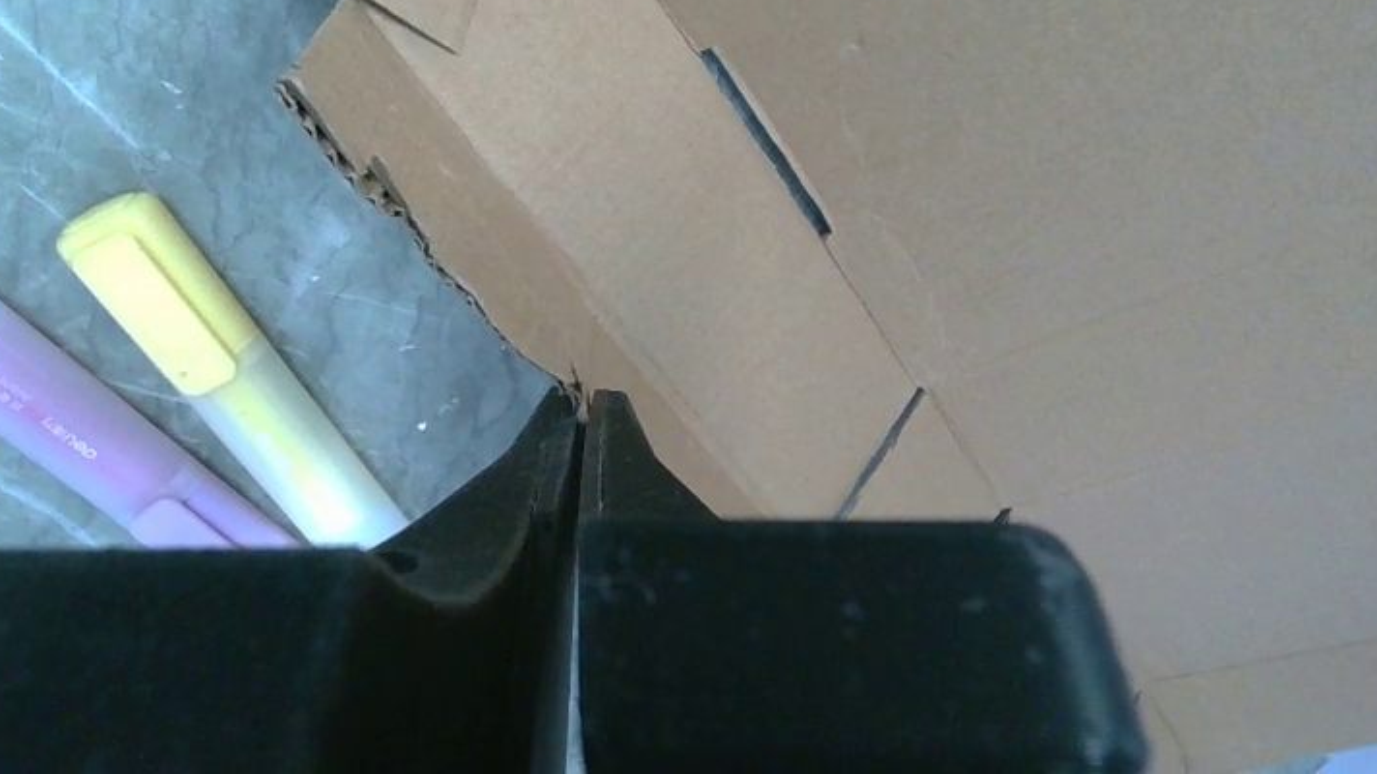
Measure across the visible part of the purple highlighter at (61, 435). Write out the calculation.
Real size ≈ 2.3 cm
Edge pixels: (40, 465), (100, 383)
Size in pixels = √((100 - 40)² + (465 - 383)²) = 102 px
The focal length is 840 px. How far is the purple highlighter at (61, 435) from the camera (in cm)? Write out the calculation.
Depth = focal length · real size / size in pixels = 840 · 2.3 / 102 = 18.9 cm
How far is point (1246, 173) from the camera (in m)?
0.222
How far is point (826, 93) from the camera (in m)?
0.211
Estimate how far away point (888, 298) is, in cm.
23.6
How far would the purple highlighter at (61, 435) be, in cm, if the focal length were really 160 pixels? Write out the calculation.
Depth = focal length · real size / size in pixels = 160 · 2.3 / 102 = 3.6 cm
